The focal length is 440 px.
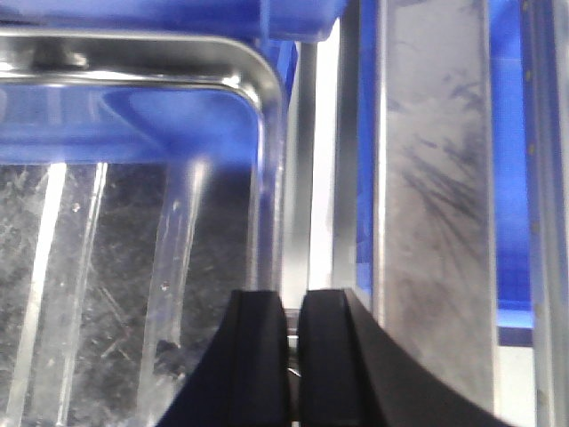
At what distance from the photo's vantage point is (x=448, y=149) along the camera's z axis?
0.154m

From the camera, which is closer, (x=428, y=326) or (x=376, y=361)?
(x=376, y=361)

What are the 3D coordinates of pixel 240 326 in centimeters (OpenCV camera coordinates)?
(-0.9, 2.6, 9.2)

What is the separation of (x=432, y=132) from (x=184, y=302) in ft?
0.387

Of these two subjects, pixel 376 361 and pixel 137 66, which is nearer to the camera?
pixel 376 361

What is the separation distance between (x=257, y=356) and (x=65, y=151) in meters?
0.155

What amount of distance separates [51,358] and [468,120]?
7.32 inches

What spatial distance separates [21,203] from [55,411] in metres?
0.088

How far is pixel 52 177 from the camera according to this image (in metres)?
0.196

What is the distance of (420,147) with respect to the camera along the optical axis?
155 mm

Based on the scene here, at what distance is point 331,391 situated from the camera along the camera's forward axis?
75 mm

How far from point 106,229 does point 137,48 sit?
7.7 centimetres

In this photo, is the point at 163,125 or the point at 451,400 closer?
the point at 451,400

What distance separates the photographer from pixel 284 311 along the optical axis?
0.104 m

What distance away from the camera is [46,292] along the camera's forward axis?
186 millimetres

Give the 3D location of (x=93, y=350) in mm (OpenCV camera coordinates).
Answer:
(-78, 62, 181)

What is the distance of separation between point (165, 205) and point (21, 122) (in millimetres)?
71

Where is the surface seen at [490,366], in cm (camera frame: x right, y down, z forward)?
(6.7, 5.4, 14.5)

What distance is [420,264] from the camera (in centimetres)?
14.9

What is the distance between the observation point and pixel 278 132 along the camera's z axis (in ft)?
0.600

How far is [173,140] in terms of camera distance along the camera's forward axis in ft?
0.641
